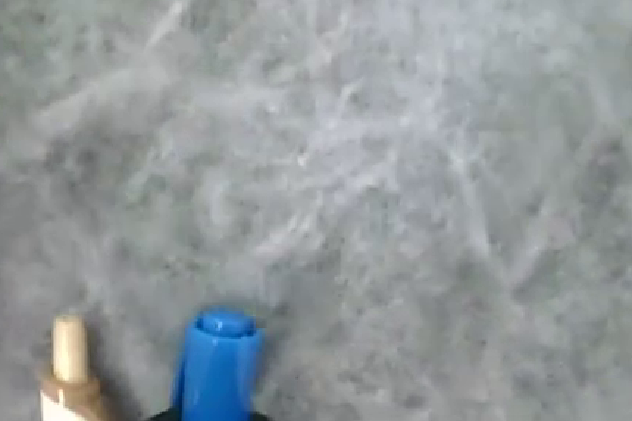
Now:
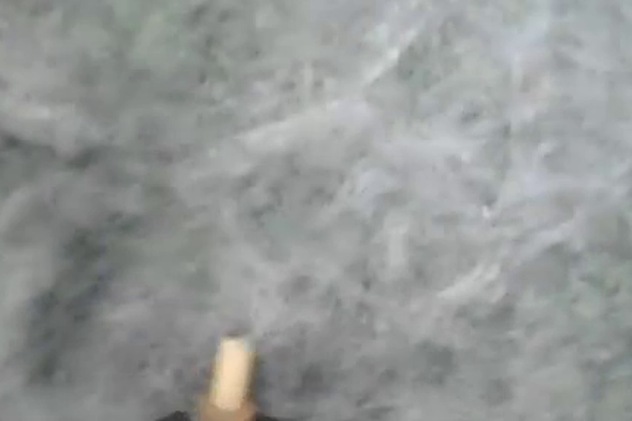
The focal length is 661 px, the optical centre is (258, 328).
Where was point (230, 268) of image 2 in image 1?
[57, 243]
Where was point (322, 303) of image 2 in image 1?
[149, 269]
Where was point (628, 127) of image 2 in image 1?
[437, 55]
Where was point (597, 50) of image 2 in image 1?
out of view
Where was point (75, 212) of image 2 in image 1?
out of view
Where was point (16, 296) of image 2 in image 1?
out of view
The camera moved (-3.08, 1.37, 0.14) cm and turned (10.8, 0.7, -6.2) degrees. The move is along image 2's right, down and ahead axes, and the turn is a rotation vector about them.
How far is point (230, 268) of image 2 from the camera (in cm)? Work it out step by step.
Match in image 1: (57, 243)
Lens distortion: small
With the camera's turn undone = (57, 243) rotated by (-10.8, -0.7, 6.2) degrees = (54, 346)
Parallax in x = 54 - 230 = -176 px
Pixels from centre = 54 - 258 = -204 px
Depth = (focal length * move right - pixels from centre * move ahead) / parallax = (661 * (-3.08) - (-204) * 0.14) / (-176) = (-2035.88 - (-28.56)) / (-176) = -2007.32 / (-176) = 11.4 cm
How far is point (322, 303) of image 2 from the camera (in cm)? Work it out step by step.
Match in image 1: (149, 269)
Lens distortion: small
With the camera's turn undone = (149, 269) rotated by (-10.8, -0.7, 6.2) degrees = (141, 382)
Parallax in x = 141 - 322 = -181 px
Pixels from centre = 141 - 258 = -117 px
Depth = (focal length * move right - pixels from centre * move ahead) / parallax = (661 * (-3.08) - (-117) * 0.14) / (-181) = (-2035.88 - (-16.38)) / (-181) = -2019.5 / (-181) = 11.2 cm
